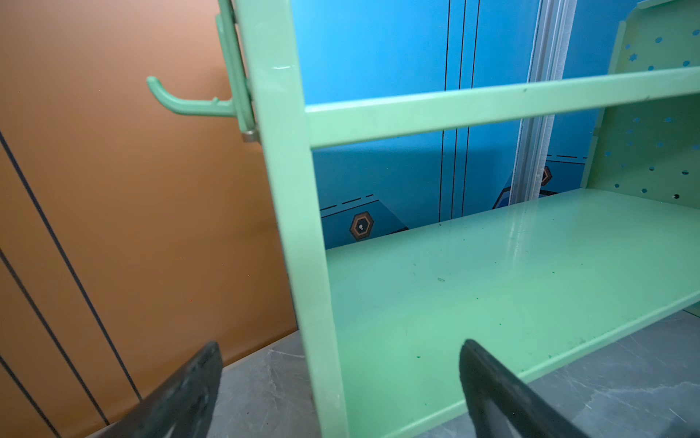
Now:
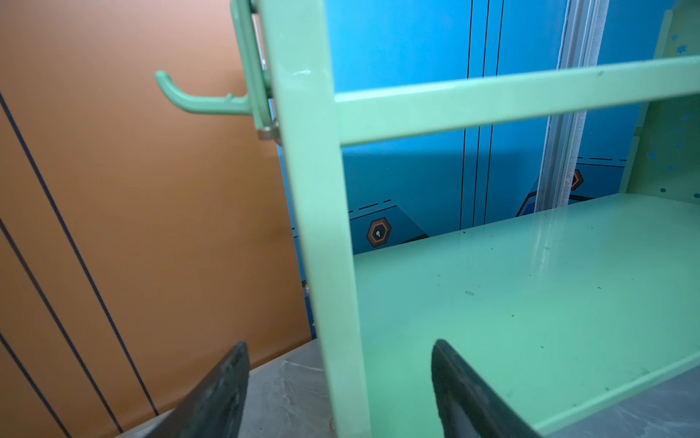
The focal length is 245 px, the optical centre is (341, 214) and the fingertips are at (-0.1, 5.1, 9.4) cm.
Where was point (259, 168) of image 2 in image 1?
[245, 165]
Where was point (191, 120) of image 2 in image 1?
[180, 120]
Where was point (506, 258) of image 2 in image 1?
[477, 247]
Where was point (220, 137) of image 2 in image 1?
[207, 135]
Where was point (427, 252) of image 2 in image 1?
[405, 244]
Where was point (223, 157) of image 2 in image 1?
[209, 155]
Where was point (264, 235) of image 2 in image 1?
[249, 229]
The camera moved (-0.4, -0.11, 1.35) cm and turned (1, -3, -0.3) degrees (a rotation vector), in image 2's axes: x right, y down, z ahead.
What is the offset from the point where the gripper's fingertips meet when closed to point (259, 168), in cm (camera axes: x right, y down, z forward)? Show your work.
Match in image 1: (245, 165)
Lens distortion: small
Corrected for the turn = (245, 165) rotated by (-1, 3, 0.3) degrees = (260, 170)
Shift in y = 170 - 168 = 2 px, too small to triangulate
Depth ≈ 28.5 cm
Right of the camera ≈ -9.5 cm
Down from the camera ≈ -5.0 cm
Offset = (right, down, depth) - fingertips = (-9.5, -5.0, 28.5) - (-0.1, 5.1, 9.4) = (-9.4, -10.1, 19.1) cm
Between the fingers? no
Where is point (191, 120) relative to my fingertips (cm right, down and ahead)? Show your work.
Match in image 1: (180, 120)
Lens distortion: small
Corrected for the turn = (180, 120) rotated by (-1, 3, 0.3) degrees = (199, 127)
Shift in x = 199 - 191 = 8 px, too small to triangulate
Depth ≈ 24.5 cm
Right of the camera ≈ -15.0 cm
Down from the camera ≈ -8.8 cm
Offset = (right, down, depth) - fingertips = (-15.0, -8.8, 24.5) - (-0.1, 5.1, 9.4) = (-14.9, -13.9, 15.1) cm
Between the fingers? no
